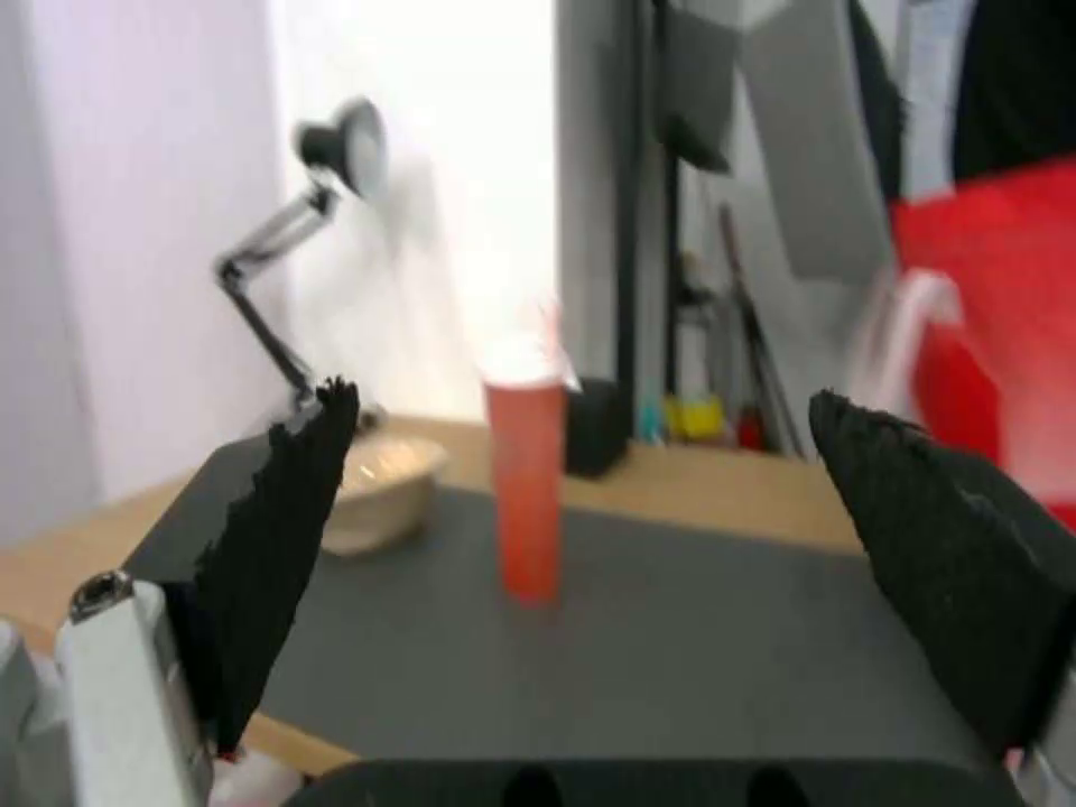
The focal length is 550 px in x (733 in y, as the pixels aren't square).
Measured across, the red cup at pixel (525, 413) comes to 0.06 meters.
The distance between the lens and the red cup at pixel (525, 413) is 0.50 meters.
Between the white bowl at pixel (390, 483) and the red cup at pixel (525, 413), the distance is 0.21 meters.
